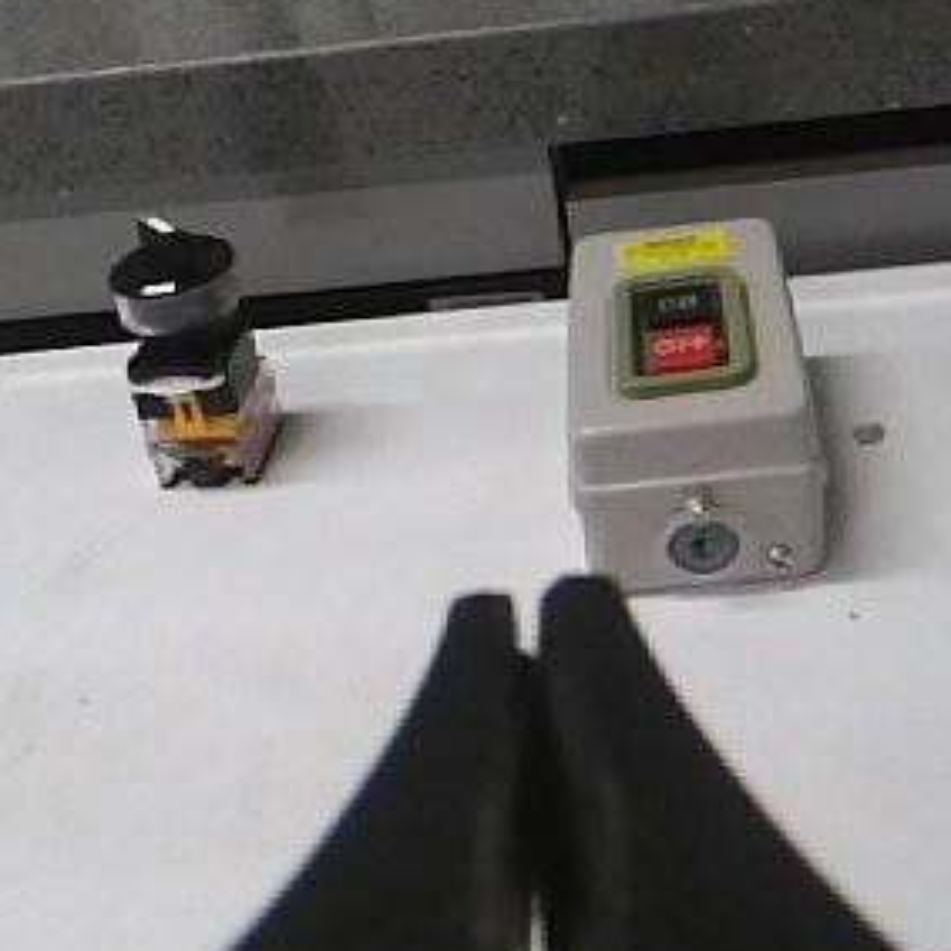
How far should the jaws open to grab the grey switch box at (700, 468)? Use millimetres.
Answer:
approximately 55 millimetres
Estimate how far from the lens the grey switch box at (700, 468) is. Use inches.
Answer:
approximately 14.8 inches
